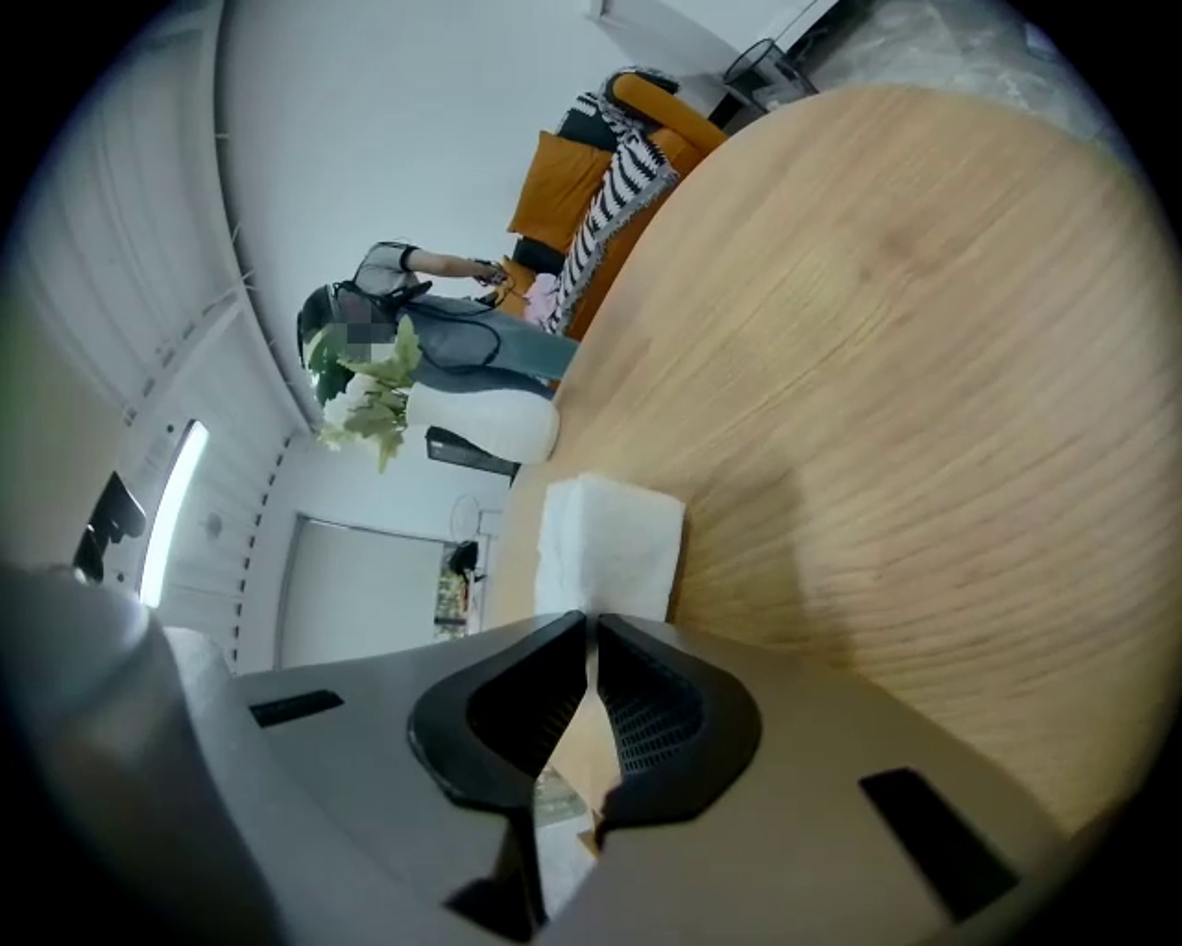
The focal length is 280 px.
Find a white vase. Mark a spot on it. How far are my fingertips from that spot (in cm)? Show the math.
Where the fingertips would meet: pixel (577, 609), depth: about 10.7 cm
White vase: pixel (510, 425), depth: about 35.1 cm
Forward = object depth - fingertip depth = 35.1 - 10.7 = 24.4 cm
Right of the fingertips: about -10.3 cm
Down from the fingertips: about -12.1 cm
Total distance = sqrt(forward^2 + right^2 + down^2) = sqrt(24.4^2 + (-10.3)^2 + (-12.1)^2) = 29.1 cm
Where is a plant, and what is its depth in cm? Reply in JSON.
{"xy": [362, 396], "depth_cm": 28.9}
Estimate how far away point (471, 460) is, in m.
2.60
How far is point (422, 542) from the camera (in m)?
2.81
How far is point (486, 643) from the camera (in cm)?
7.6
